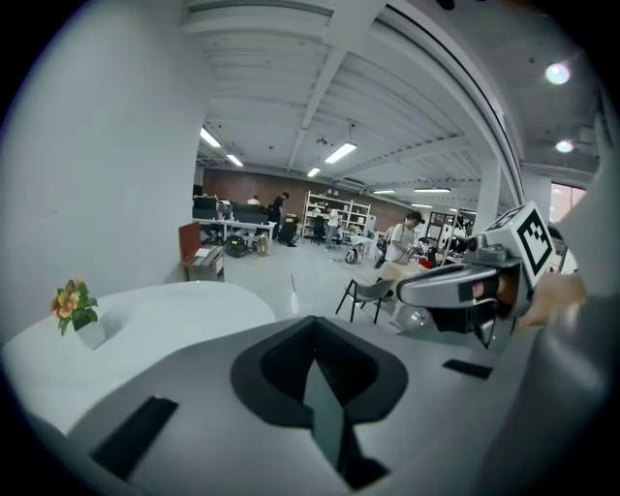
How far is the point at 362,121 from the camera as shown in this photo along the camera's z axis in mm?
1930

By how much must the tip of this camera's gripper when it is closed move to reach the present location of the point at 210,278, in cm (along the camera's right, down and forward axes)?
(-110.3, 29.8, 128.6)

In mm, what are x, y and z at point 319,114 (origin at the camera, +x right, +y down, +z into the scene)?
(140, -2233, 1972)

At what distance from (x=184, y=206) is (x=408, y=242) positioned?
305.5 cm

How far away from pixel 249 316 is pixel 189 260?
1.35 metres

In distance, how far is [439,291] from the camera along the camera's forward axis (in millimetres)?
110

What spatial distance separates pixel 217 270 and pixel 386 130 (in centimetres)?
334.8

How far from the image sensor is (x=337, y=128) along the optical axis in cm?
229.4

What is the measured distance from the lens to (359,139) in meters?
2.55

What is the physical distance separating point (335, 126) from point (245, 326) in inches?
124.43

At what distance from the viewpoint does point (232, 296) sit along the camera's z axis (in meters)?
0.46

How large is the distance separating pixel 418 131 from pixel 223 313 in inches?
126.10

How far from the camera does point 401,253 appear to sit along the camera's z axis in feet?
6.82

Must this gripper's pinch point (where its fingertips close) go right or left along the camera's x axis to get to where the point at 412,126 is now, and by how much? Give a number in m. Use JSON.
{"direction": "right", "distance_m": 1.598}

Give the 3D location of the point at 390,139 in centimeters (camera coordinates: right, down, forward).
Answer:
(153.4, -205.0, 222.9)

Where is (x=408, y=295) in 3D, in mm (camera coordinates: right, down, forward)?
(111, 57, 144)

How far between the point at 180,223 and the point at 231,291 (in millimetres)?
1420

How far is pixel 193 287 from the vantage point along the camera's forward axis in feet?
1.52

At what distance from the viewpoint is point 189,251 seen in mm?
1435

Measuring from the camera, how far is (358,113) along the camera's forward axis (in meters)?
1.75
